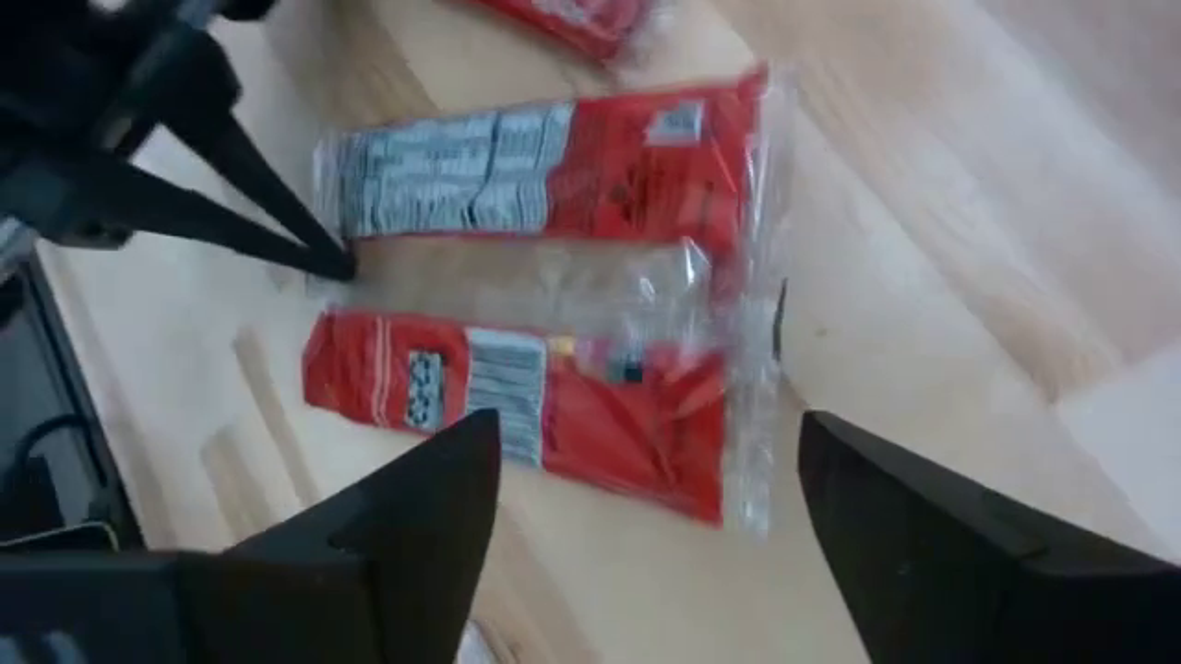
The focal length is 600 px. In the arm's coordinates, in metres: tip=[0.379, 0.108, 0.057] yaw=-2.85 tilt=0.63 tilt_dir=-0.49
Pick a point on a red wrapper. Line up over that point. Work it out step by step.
Red wrapper: pixel (567, 403)
Where the gripper would land: (736, 415)
Offset right in the image ~ -0.040 m
Offset up in the image ~ 0.004 m
Image right, in the arm's axes = (cos(yaw), sin(yaw)) = (cos(-2.85), sin(-2.85)) = (-0.958, -0.287)
Image up, in the arm's axes = (-sin(yaw), cos(yaw)) = (0.287, -0.958)
Move = offset right * image right + offset up * image up = -0.040 * (-0.958, -0.287) + 0.004 * (0.287, -0.958) = (0.039, 0.008) m
Target = tip + move = (0.379, 0.108) + (0.039, 0.008) = (0.418, 0.116) m
Length of the move = sqrt(0.039**2 + 0.008**2) = 0.040 m
Lined up already (within 0.02 m)? 0.040 >= 0.02, so no
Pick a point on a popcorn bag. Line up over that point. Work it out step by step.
Popcorn bag: pixel (560, 227)
Where the gripper would land: (736, 415)
Offset right in the image ~ -0.046 m
Offset up in the image ~ 0.053 m
Image right, in the arm's axes = (cos(yaw), sin(yaw)) = (cos(-2.85), sin(-2.85)) = (-0.958, -0.287)
Image up, in the arm's axes = (-sin(yaw), cos(yaw)) = (0.287, -0.958)
Move = offset right * image right + offset up * image up = -0.046 * (-0.958, -0.287) + 0.053 * (0.287, -0.958) = (0.059, -0.038) m
Target = tip + move = (0.379, 0.108) + (0.059, -0.038) = (0.438, 0.070) m
Length of the move = sqrt(0.059**2 + (-0.038)**2) = 0.070 m
Lined up already (within 0.02 m)? 0.070 >= 0.02, so no
